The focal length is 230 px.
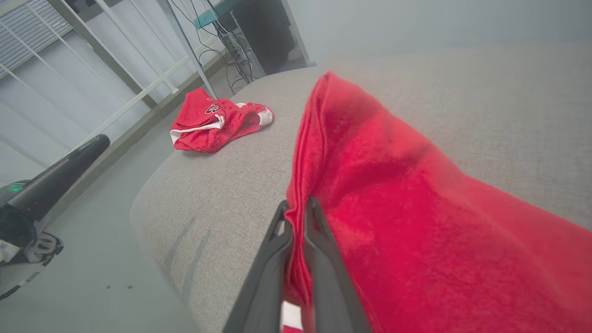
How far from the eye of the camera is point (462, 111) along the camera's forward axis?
232 millimetres

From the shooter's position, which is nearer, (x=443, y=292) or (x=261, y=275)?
(x=261, y=275)

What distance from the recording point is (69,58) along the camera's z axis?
166.4 cm

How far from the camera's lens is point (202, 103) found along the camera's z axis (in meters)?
0.469

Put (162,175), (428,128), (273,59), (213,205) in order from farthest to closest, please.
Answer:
(273,59) → (162,175) → (213,205) → (428,128)

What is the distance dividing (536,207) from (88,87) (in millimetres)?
2628

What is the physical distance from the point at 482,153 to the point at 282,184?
0.201m

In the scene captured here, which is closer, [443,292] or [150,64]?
[443,292]

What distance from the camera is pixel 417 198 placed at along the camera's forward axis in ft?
0.523

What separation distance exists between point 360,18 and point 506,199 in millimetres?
705

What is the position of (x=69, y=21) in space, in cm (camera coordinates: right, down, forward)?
(-167.3, -121.6, 158.3)

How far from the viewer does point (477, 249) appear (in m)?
0.137

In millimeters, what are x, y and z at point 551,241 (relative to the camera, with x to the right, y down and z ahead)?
(153, 33, 129)

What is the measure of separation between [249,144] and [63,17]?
2.317 metres

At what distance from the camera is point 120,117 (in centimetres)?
204.1

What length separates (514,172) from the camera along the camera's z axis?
173mm

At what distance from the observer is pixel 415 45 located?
2.039 ft

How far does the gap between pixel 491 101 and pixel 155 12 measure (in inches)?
99.50

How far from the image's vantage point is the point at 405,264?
0.149 meters

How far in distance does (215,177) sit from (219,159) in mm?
44

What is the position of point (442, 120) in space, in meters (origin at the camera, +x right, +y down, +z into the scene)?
(0.153, -0.067, 0.235)

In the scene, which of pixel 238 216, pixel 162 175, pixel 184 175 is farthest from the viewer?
pixel 162 175

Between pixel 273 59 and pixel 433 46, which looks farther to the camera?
pixel 273 59
